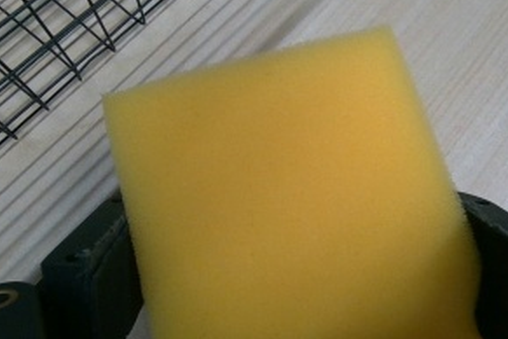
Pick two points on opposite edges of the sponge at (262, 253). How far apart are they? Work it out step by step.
True size ≈ 6.9 cm
Endpoints: (141, 281), (461, 208)
Size in pixels = √((461 − 141)² + (281 − 208)²) = 328 px
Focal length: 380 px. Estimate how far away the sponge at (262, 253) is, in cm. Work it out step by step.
Depth = focal length × true size ÷ size in pixels = 380 × 6.9 ÷ 328 = 8.0 cm
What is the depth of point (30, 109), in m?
0.117
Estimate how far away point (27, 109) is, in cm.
11.7
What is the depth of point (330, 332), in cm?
7.3
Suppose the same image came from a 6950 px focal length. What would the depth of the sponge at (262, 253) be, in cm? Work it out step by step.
Depth = focal length × true size ÷ size in pixels = 6950 × 6.9 ÷ 328 = 146.2 cm
